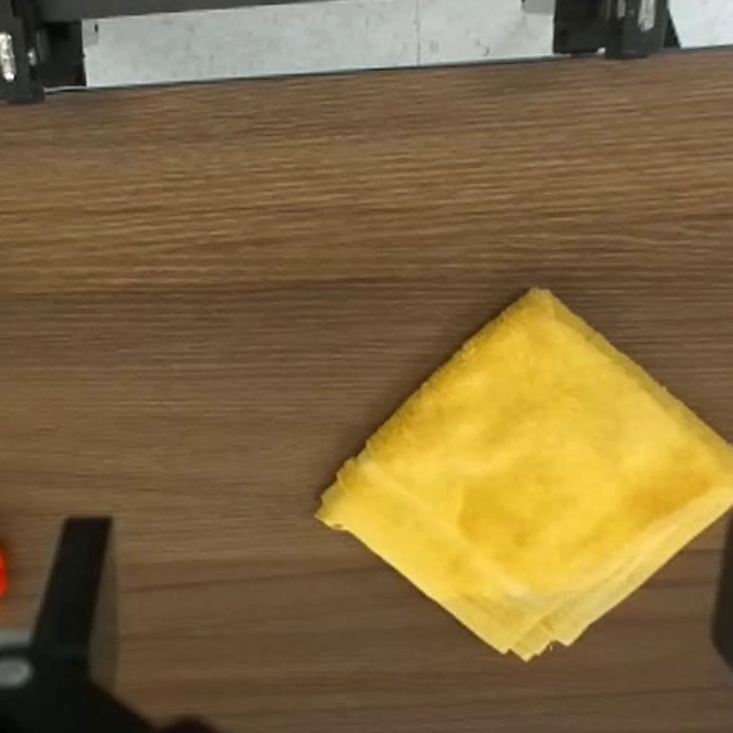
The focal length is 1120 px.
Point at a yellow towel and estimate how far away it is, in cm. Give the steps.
Position in the image: (537, 481)
Edges: (429, 596), (646, 373)
Size in the image = √((646 − 429)² + (596 − 373)²) = 311 px
Real size ≈ 17.2 cm
Distance = focal length × real size ÷ size in the image = 1120 × 17.2 ÷ 311 = 61.9 cm
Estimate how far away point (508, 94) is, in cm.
55.6
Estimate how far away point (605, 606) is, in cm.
64.1
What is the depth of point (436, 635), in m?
0.681
